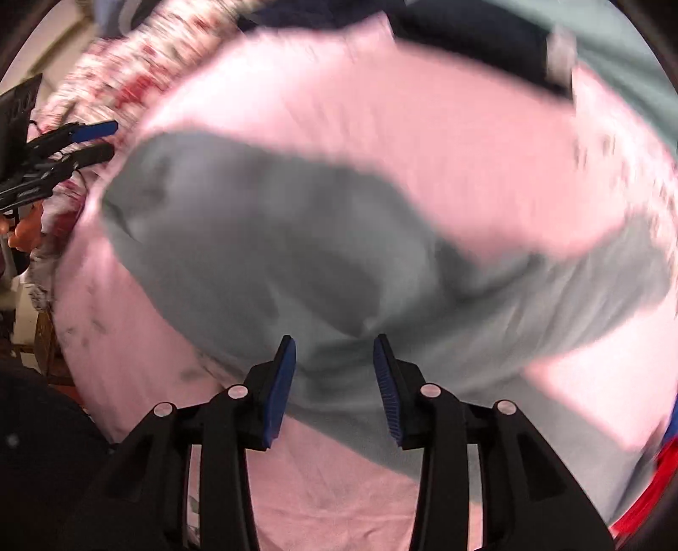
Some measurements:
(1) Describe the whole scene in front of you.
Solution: A crumpled grey garment or cloth lies spread on a pink, patterned sheet, with my open black gripper above it. Dark fabric lies along the top edge, with a red and white patterned cloth at the upper left. Another gripper, with a hand near it, reaches in from the left, and something bright red shows at the lower right.
(2) Judge whether the pink sheet @ (424, 140) lies more than 300 millimetres away from the camera.
Solution: no
(3) Point (404, 102) is how far from the camera, in mm? Roughly is fine. Say it as you would aloud.
Solution: one hundred ninety-six millimetres
(4) is the camera less than 400 millimetres away from the point @ (296, 237)
Solution: yes
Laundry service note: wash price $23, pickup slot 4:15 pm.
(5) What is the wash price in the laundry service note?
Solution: $23
(6) need distance the point @ (296, 237) to the pink sheet @ (424, 140)
In mm, please. Roughly is fine. Say it as you would aloud.
Solution: one hundred thirty millimetres
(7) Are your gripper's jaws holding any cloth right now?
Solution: No, they're empty.
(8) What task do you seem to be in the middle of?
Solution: I seem to be handling laundry, perhaps getting ready to pick up or fold the grey cloth.
